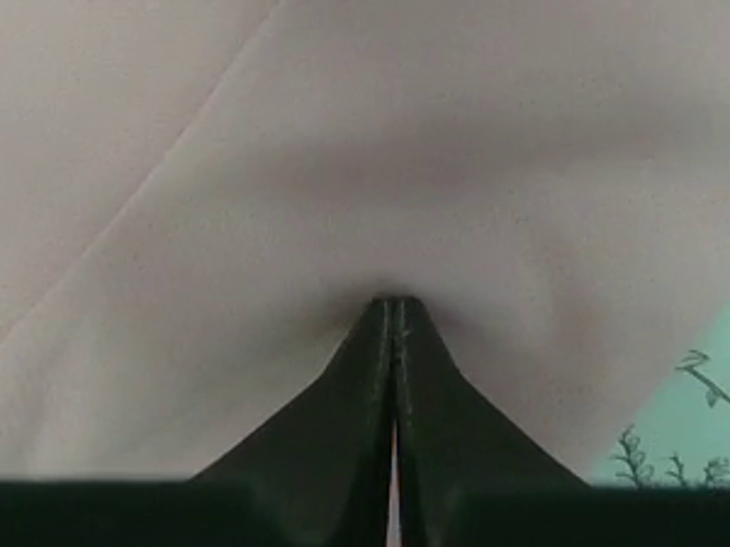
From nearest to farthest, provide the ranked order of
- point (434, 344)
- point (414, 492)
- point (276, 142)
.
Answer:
point (414, 492) < point (434, 344) < point (276, 142)

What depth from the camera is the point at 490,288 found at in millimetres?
150

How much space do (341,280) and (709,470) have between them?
2.71 inches

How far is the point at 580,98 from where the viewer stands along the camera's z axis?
140 mm

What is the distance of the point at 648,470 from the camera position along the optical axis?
160 mm

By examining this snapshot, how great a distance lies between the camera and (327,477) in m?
0.082

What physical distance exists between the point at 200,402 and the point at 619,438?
2.71 inches

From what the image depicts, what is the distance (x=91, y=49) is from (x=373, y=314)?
0.058 metres

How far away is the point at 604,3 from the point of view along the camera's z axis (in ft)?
0.443

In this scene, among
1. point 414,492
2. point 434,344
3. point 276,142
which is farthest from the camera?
point 276,142

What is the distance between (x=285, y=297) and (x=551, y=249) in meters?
0.042

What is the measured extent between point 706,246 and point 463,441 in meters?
0.075

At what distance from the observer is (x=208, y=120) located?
0.477 ft

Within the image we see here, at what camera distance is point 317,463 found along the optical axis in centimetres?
8.5

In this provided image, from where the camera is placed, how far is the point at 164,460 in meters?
0.163

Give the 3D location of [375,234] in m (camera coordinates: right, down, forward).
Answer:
(0.002, -0.006, 0.149)

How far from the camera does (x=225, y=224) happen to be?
0.150 metres

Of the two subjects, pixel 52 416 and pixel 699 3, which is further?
pixel 52 416

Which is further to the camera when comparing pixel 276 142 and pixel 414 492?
pixel 276 142

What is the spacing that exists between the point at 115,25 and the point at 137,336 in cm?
4.9

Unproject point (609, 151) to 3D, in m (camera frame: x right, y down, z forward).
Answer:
(0.037, -0.018, 0.142)

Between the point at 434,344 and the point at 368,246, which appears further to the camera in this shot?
the point at 368,246

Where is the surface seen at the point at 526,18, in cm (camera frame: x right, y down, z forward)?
(2.4, -3.7, 13.7)
